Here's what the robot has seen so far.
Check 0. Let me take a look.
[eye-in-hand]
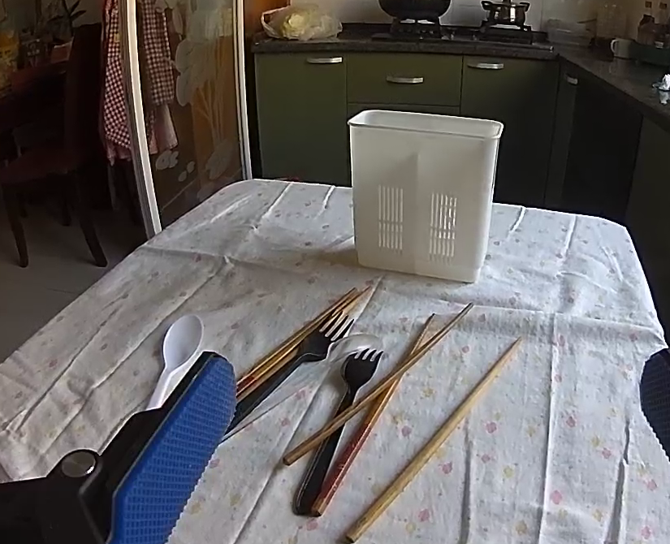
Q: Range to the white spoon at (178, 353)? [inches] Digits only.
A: 16.8
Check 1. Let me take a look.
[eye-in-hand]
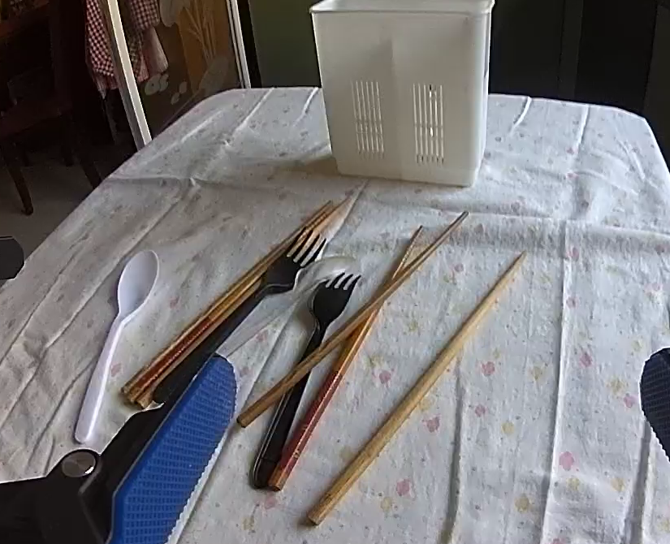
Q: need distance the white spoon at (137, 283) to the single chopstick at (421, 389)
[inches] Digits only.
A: 9.4
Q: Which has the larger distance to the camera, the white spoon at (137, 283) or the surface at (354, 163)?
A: surface at (354, 163)
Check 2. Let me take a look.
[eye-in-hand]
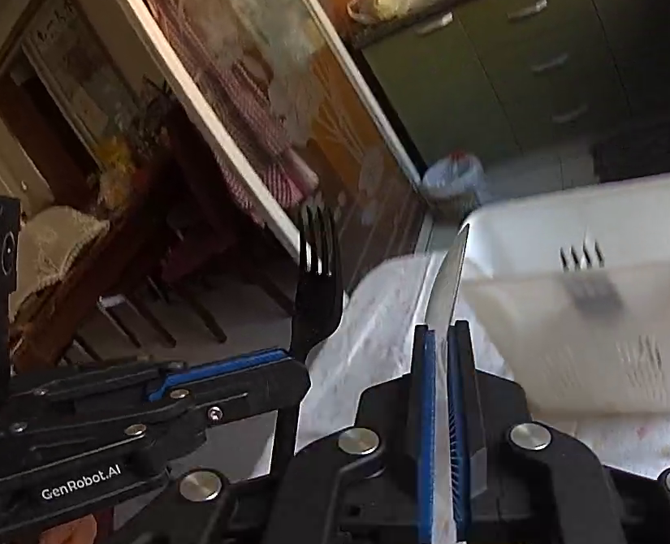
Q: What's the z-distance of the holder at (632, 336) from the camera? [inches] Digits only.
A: 9.3
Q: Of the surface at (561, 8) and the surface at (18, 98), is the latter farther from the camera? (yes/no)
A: yes
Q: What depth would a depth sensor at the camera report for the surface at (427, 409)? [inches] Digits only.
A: 3.8
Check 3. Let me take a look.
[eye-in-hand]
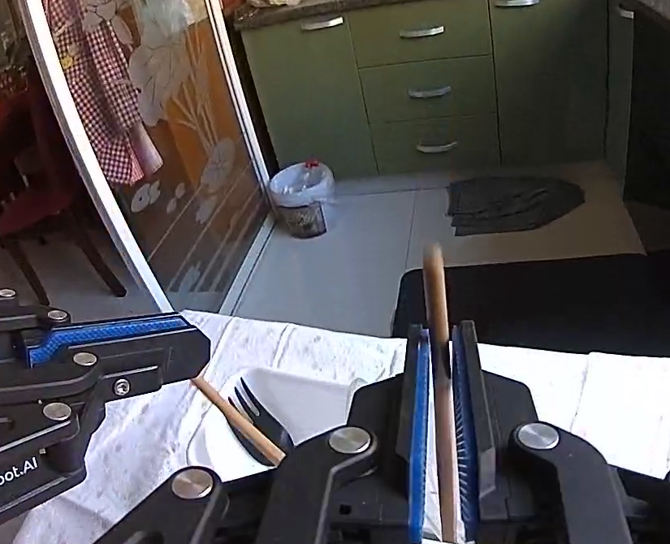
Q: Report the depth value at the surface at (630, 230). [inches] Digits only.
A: 56.2
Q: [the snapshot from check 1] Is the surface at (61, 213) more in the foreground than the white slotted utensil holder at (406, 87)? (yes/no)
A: no
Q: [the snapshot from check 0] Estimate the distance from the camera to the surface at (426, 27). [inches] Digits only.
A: 77.7
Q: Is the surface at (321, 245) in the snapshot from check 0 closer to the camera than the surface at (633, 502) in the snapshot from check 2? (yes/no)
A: no
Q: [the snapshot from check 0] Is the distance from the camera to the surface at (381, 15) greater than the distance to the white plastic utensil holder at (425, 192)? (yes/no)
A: yes
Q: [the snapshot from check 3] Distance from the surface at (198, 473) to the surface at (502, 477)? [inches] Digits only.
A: 2.0
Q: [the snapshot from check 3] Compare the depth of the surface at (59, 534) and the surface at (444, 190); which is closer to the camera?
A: surface at (59, 534)
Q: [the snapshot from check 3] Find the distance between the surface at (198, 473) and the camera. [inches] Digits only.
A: 3.0
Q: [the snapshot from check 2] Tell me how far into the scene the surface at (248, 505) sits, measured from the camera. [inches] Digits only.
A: 3.0
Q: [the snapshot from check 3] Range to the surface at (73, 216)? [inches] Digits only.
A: 66.2
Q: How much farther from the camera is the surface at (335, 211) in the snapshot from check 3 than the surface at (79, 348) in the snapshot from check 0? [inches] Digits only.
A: 59.4
